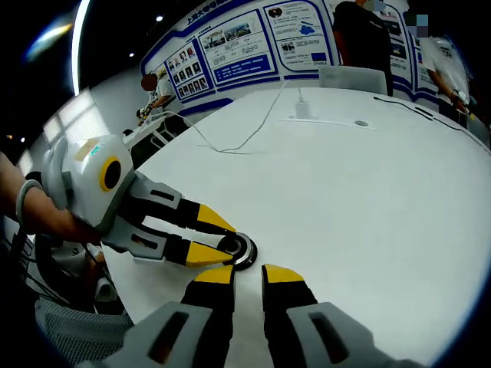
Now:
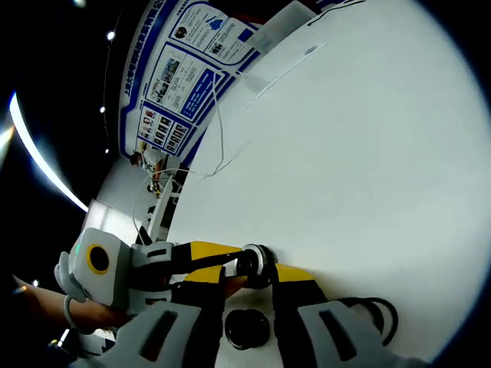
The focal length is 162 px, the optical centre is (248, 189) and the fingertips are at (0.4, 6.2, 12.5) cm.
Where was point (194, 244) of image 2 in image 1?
[202, 208]
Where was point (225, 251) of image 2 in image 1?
[225, 226]
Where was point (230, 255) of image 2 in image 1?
[226, 231]
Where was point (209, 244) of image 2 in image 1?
[214, 214]
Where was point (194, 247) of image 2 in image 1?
[202, 210]
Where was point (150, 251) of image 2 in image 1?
[156, 189]
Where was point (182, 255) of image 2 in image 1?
[186, 210]
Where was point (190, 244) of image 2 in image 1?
[199, 205]
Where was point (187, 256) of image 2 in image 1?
[193, 214]
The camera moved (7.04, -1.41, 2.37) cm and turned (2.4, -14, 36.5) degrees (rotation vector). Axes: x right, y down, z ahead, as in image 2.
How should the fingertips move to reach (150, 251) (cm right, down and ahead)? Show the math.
Same point in image 1: (156, 189)
Lens distortion: too large to triangulate
Estimated depth ≈ 14.1 cm
Right of the camera ≈ -10.4 cm
Down from the camera ≈ 6.6 cm
Offset = (right, down, depth) - fingertips = (-10.4, 6.6, 14.1) - (0.4, 6.2, 12.5) = (-10.8, 0.4, 1.6) cm
Between the fingers? no
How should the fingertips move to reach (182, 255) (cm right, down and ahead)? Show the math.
Same point in image 1: (186, 210)
Lens distortion: too large to triangulate
Estimated depth ≈ 13.2 cm
Right of the camera ≈ -6.1 cm
Down from the camera ≈ 6.1 cm
Offset = (right, down, depth) - fingertips = (-6.1, 6.1, 13.2) - (0.4, 6.2, 12.5) = (-6.5, -0.1, 0.7) cm
Between the fingers? no
